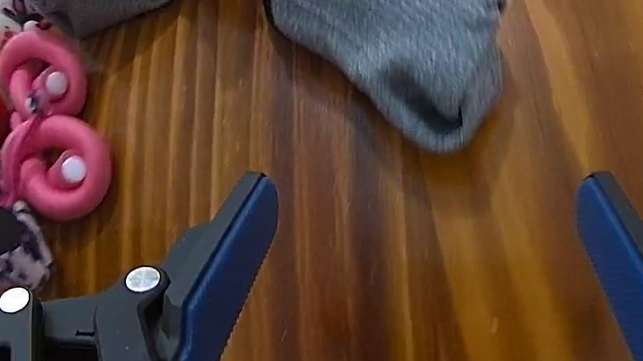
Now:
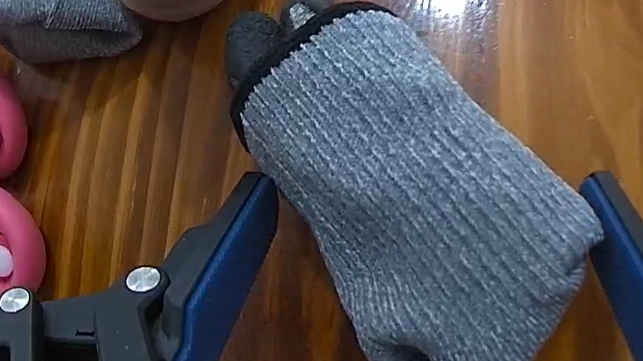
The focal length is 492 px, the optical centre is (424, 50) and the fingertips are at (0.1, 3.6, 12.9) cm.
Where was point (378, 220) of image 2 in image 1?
[365, 0]
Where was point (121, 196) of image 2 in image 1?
[174, 100]
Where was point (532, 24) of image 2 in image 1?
out of view
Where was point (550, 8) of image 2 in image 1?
out of view
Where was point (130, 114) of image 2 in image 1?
[174, 44]
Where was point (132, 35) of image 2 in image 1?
out of view
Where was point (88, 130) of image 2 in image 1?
[141, 64]
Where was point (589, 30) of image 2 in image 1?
out of view
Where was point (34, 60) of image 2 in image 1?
[87, 30]
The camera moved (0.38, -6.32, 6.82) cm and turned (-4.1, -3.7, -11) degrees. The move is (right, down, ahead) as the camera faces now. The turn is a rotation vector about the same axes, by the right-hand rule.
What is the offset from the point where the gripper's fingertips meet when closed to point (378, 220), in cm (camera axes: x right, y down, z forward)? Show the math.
In image 1: (365, 0)
Lens distortion: small
Corrected for the turn = (365, 0) rotated by (4.1, 3.7, 11) degrees = (410, -43)
Disparity in y = -43 - 220 = -263 px
Pixels from centre = -43 - 50 = -93 px
Depth = (focal length * move down - pixels from centre * move ahead) / disparity = (492 * (-6.32) - (-93) * 6.82) / (-263) = (-3109.44 - (-634.26)) / (-263) = -2475.18 / (-263) = 9.4 cm
Right of the camera = (x - centre x) * depth / focal length = (378 - 424) * 9.4 / 492 = -0.9 cm
Down from the camera = (y - centre y) * depth / focal length = (220 - 50) * 9.4 / 492 = 3.2 cm
Offset = (right, down, depth) - fingertips = (-0.9, 3.2, 9.4) - (0.1, 3.6, 12.9) = (-1.0, -0.4, -3.5) cm
Would closing now pinch that exact spot? maybe
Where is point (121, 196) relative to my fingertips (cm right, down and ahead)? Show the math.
In image 1: (174, 100)
Lens distortion: too large to triangulate
Depth by eye: about 14.0 cm
Right of the camera: about -10.4 cm
Down from the camera: about 5.0 cm
Offset = (right, down, depth) - fingertips = (-10.4, 5.0, 14.0) - (0.1, 3.6, 12.9) = (-10.5, 1.4, 1.1) cm
Would closing now pinch that exact spot? no
